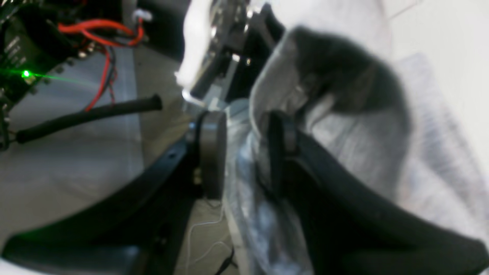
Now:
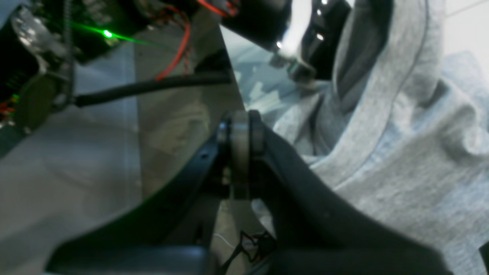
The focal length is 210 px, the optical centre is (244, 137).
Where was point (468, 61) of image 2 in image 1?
[418, 66]
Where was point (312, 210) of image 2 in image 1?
on the gripper
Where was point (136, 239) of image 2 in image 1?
on the gripper
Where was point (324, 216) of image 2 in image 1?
on the gripper
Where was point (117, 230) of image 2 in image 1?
on the gripper
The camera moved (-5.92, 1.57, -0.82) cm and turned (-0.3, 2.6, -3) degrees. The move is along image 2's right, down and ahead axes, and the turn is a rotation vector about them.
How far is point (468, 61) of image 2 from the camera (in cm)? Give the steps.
Match in image 1: (418, 66)
Lens distortion: small
With the camera's turn undone = (418, 66) rotated by (0.3, -2.6, 3) degrees = (406, 76)
Shift in x = 406 − 468 = -62 px
Pixels from centre = 406 − 244 = 162 px
Depth = (focal length × move right − pixels from centre × move ahead) ÷ shift = (210 × (-5.92) − 162 × (-0.82)) ÷ (-62) = (-1243.2 − (-132.84)) ÷ (-62) = -1110.36 ÷ (-62) = 17.9 cm
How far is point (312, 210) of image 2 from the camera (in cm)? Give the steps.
Match in image 1: it moves with the camera, so can't triangulate
Depth by eye ≈ 5.8 cm
